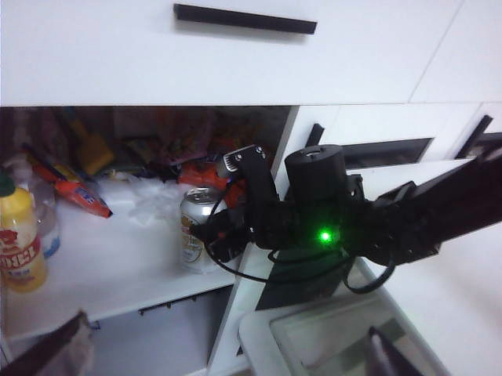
Depth-wise, along the approach, the can at (199, 200) lies in front of the fingers by fourteen inches.
In the gripper's forward direction, the gap from the tips to the drawer handle at (185, 12) measures twelve inches.
Relative to the jaws, the side-to-side position of the drawer handle at (185, 12) is two inches to the left.
The left/right displacement of the can at (199, 200) relative to the tool tip is three inches to the left.
